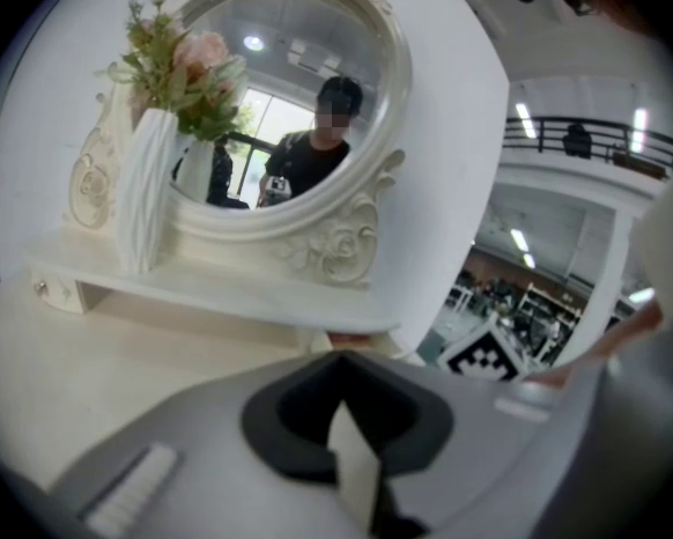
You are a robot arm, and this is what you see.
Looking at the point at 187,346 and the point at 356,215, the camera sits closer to the point at 187,346.
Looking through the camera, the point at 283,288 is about 0.305 meters away.
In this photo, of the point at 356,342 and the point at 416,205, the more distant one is the point at 416,205.
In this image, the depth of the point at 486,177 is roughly 0.494 meters.
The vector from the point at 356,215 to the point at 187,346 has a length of 0.369 meters.
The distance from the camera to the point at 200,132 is 0.230 meters.
